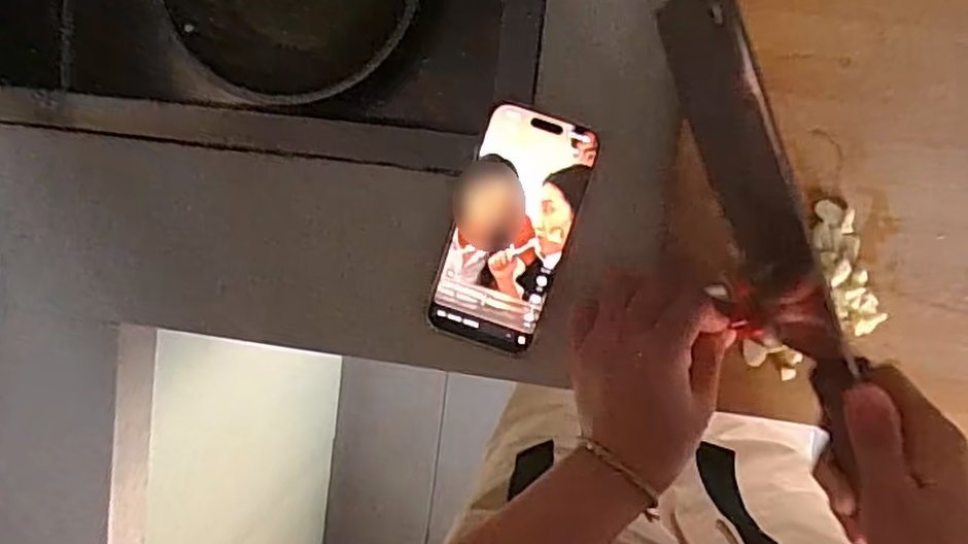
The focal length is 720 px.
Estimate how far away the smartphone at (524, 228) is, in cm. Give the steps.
Opposite edges: (545, 113), (470, 340)
Physical size parallel to the image plane ≈ 14.8 cm
Size in pixels = sqrt((545 - 470)^2 + (340 - 113)^2) = 239 px
Depth = focal length * physical size / size in pixels = 720 * 14.8 / 239 = 44.6 cm
